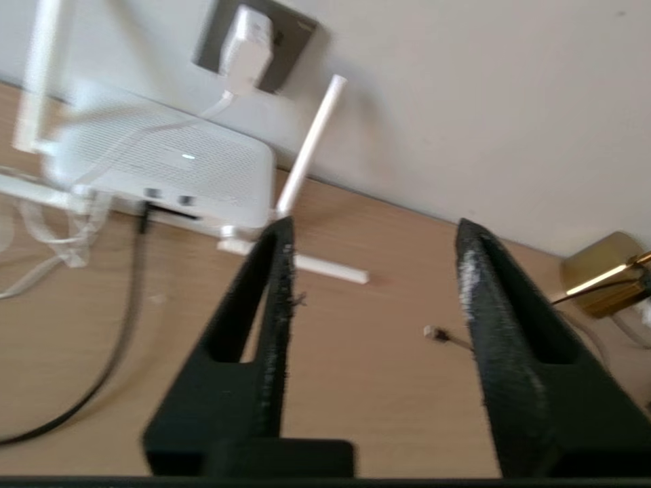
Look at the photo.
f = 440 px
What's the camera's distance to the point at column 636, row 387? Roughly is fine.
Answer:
69 centimeters
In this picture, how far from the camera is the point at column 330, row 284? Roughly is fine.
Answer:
51 centimeters
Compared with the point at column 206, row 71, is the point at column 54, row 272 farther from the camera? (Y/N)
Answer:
N
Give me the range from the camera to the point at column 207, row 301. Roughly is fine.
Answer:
43 centimeters
